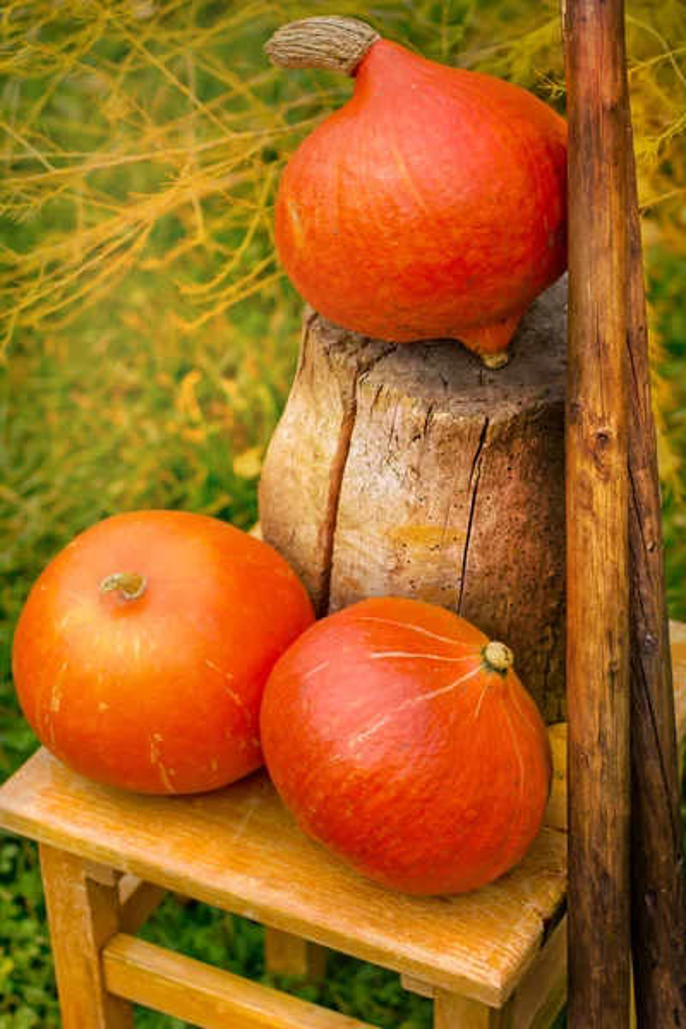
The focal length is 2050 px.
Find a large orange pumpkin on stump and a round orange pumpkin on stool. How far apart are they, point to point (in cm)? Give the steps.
Large orange pumpkin on stump: pixel (421, 194), depth: about 113.3 cm
Round orange pumpkin on stool: pixel (156, 649), depth: about 118.1 cm
Offset across the image: about 29.5 cm
Depth offset = 118.1 - 113.3 = 4.8 cm
Distance = sqrt(offset across the image^2 + depth offset^2) = sqrt(29.5^2 + 4.8^2) = 29.9 cm
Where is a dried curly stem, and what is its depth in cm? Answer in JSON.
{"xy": [321, 43], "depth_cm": 115.2}
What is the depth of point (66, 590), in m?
1.212
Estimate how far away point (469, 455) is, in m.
1.222
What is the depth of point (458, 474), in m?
1.229
